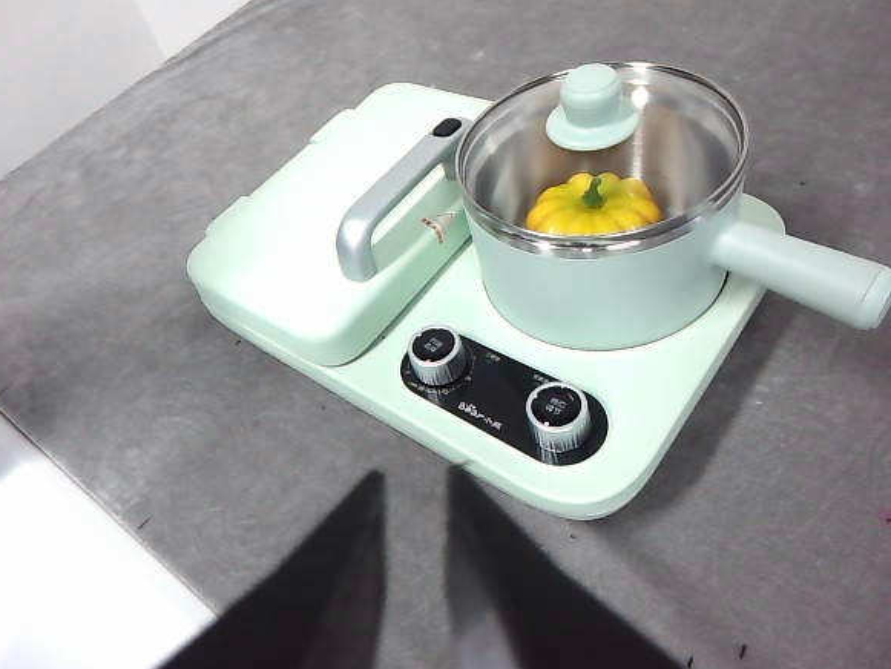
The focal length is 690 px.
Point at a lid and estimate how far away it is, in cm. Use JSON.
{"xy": [657, 125], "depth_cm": 40.8}
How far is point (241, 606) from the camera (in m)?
0.077
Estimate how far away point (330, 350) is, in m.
0.439
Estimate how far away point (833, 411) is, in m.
0.409
